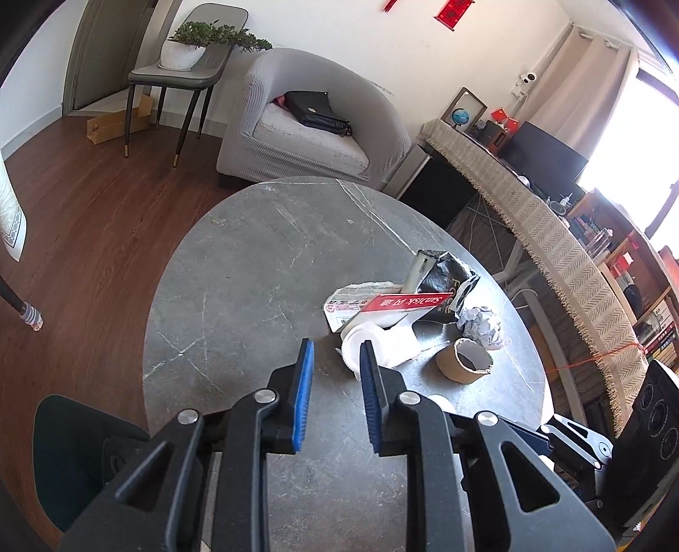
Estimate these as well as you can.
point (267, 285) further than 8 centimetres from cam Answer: yep
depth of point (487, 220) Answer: 143.7 centimetres, roughly.
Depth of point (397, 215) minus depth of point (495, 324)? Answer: It's 12.2 centimetres deeper.
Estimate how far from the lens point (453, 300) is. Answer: Somewhere near 20.7 centimetres.
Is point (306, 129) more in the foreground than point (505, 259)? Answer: yep
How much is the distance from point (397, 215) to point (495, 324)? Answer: About 19.8 centimetres.
